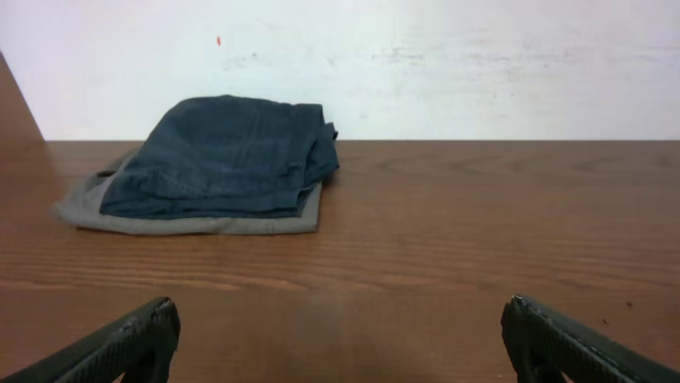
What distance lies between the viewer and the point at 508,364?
0.257 metres

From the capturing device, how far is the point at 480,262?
35.0cm

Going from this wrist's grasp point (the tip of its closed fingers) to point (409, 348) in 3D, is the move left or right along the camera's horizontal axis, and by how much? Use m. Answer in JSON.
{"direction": "right", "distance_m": 0.053}

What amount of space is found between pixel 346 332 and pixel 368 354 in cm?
2.5

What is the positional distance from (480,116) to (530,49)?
0.403 ft

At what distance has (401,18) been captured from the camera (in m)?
0.511

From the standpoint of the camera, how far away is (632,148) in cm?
58.6

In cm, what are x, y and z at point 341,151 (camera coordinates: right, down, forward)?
(-0.1, -6.7, 57.5)

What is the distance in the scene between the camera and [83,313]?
0.975ft

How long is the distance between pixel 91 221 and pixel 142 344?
377mm

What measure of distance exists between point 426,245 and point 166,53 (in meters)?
0.485

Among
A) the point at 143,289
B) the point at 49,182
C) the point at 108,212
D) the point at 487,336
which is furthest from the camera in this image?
the point at 49,182

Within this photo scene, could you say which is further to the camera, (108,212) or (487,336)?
(108,212)

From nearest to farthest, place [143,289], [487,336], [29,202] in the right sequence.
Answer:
[487,336]
[143,289]
[29,202]

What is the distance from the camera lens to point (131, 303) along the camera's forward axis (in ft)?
1.005

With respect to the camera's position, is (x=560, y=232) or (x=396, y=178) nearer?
(x=560, y=232)

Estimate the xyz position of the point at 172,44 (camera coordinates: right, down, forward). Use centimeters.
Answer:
(-26.2, -22.8, 52.7)

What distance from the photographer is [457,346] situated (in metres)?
0.270

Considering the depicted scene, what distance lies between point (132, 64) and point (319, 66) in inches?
11.74

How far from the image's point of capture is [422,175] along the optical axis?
50.6 cm

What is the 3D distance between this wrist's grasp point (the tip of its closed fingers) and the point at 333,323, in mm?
207

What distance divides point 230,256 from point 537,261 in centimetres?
31.7

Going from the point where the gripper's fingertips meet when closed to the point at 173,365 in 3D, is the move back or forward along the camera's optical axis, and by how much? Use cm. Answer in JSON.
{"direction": "forward", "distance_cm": 16.2}

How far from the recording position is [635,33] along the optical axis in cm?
52.3

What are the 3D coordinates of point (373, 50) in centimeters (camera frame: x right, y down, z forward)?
(4.8, -22.0, 53.5)

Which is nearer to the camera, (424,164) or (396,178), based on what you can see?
(396,178)

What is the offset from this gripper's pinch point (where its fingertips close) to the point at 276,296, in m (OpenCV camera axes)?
(-0.059, 0.061, 0.219)
